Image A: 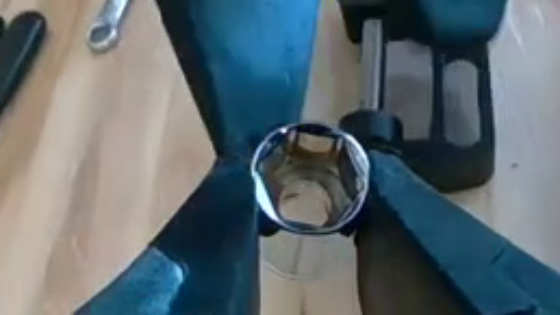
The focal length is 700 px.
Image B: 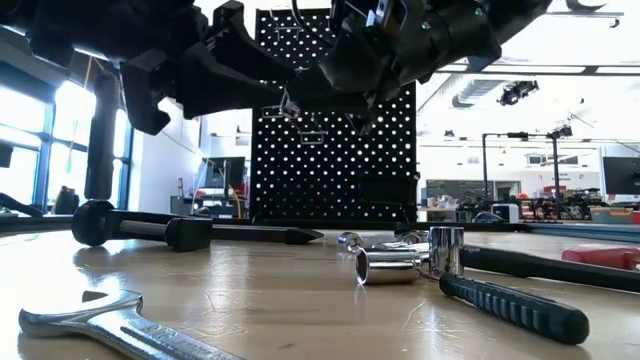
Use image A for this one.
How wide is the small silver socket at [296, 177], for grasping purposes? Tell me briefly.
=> Approximately 1.6 cm.
